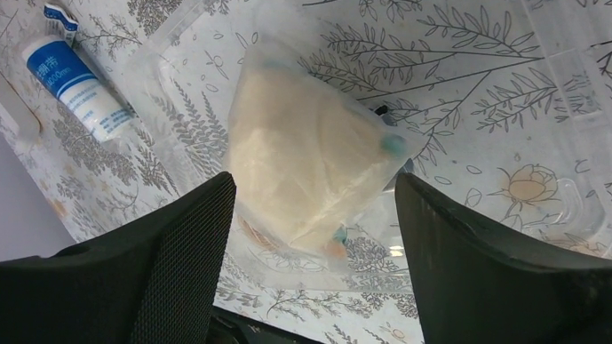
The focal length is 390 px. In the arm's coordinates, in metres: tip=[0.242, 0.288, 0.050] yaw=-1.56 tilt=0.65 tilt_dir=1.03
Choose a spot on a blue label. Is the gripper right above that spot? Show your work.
Blue label: pixel (55, 64)
Spot straight below the gripper: (335, 162)
Error right in the image ≈ -0.231 m
Error up in the image ≈ -0.003 m
Image right, in the arm's axes = (cos(yaw), sin(yaw)) = (cos(-1.56), sin(-1.56)) = (0.011, -1.000)
Image up, in the arm's axes = (-sin(yaw), cos(yaw)) = (1.000, 0.011)
Move = error right × image right + error up × image up = -0.231 × (0.011, -1.000) + (-0.003) × (1.000, 0.011) = (-0.006, 0.231) m
Target = tip + move = (0.242, 0.288) + (-0.006, 0.231) = (0.236, 0.519) m
Distance to move = √((-0.006)² + 0.231²) = 0.231 m
Lined up (within 0.02 m)? 0.231 ≥ 0.02, so no
